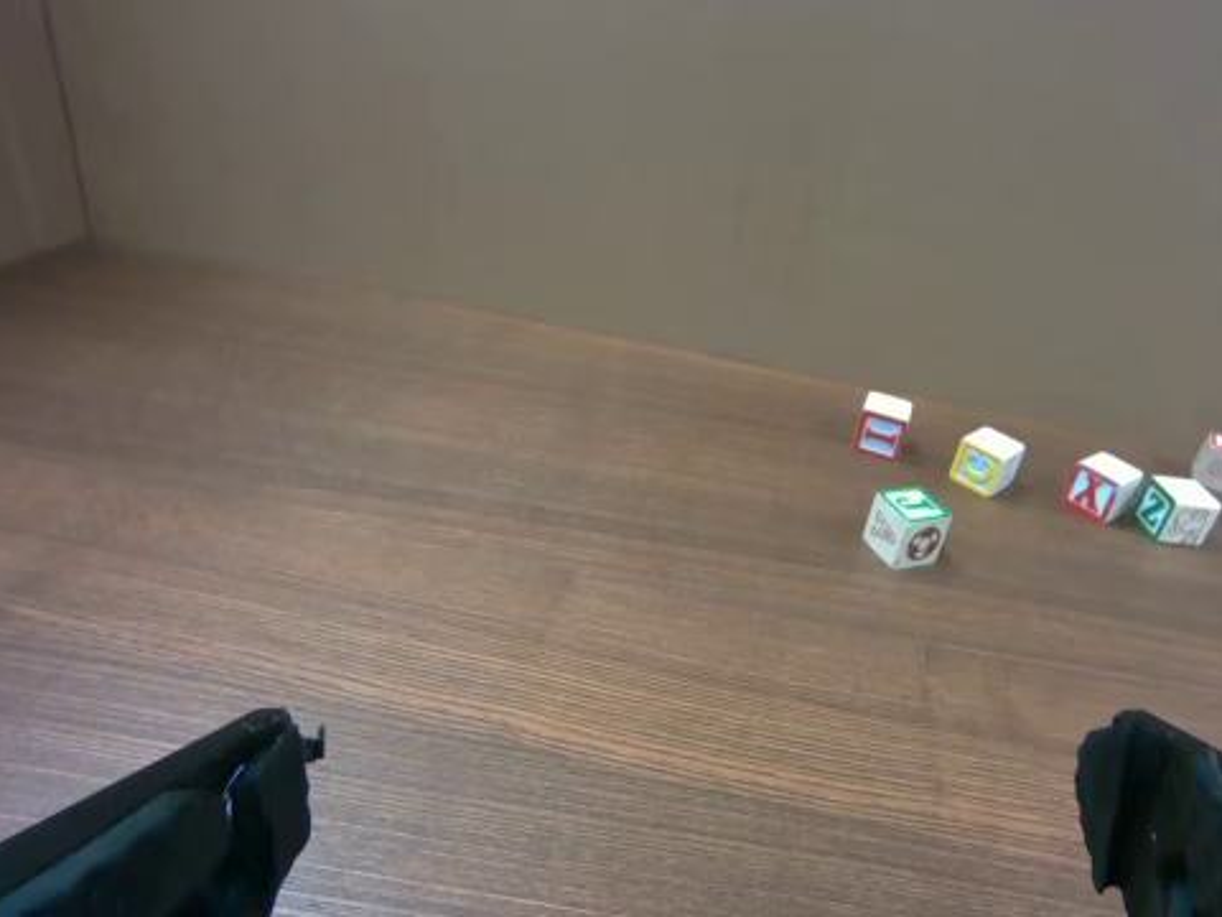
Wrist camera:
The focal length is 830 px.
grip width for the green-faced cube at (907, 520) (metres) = 0.040
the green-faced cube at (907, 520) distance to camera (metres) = 0.413
